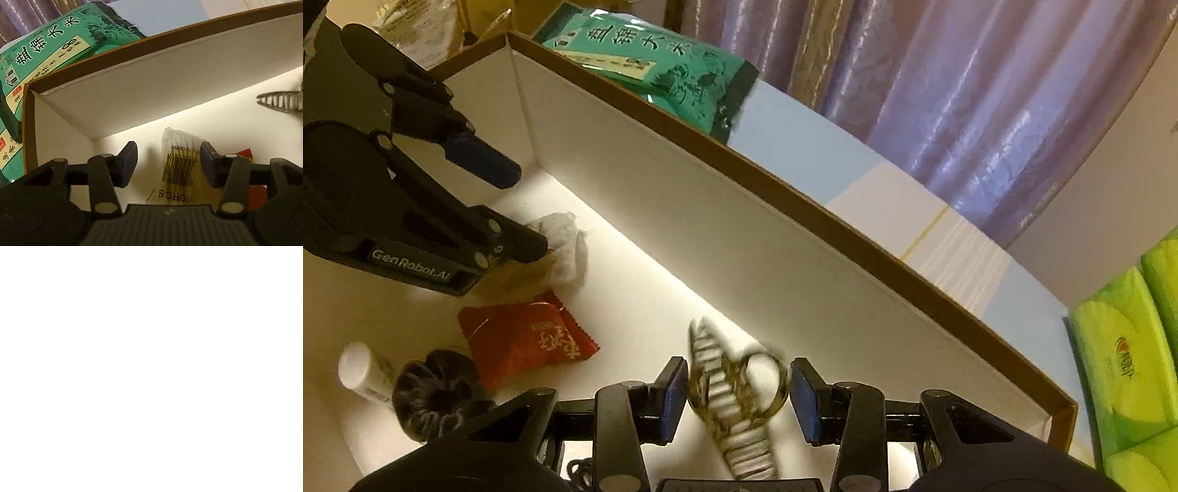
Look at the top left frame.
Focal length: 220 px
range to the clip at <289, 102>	20.2 cm.
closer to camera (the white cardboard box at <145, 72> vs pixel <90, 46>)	The white cardboard box at <145, 72>.
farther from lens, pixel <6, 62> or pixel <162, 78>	Pixel <6, 62>.
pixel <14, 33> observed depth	106.8 cm.
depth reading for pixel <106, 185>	8.0 cm.
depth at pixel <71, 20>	25.7 cm.
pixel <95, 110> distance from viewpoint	17.3 cm.
